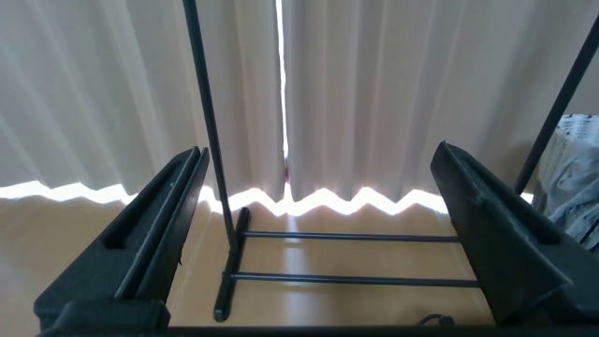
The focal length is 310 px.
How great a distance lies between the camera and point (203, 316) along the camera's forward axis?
801 mm

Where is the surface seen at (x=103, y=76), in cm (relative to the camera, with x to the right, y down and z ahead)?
(-57.4, -27.8, 90.3)

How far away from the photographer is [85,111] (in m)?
0.973

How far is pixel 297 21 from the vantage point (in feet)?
2.539

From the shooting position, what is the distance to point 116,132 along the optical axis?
3.299 ft

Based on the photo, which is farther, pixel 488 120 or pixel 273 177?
pixel 273 177

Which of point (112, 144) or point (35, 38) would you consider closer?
point (35, 38)

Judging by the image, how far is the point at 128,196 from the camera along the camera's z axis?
1160 millimetres

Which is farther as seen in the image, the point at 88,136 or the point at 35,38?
the point at 88,136

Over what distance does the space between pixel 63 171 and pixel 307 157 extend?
92.3 cm

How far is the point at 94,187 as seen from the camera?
1169 mm

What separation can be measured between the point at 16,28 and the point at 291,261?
100.8 centimetres

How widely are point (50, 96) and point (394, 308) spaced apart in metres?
1.198

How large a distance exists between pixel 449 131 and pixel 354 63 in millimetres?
378

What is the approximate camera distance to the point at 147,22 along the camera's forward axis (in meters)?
0.802

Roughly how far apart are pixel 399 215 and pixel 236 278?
0.577 metres

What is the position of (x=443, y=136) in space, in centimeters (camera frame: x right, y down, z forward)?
(45.2, -10.6, 95.4)

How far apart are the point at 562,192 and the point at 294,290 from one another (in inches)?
25.81

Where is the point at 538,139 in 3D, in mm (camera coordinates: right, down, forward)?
(533, -67, 675)

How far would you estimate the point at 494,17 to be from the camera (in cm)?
75.1

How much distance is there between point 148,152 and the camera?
108.6cm
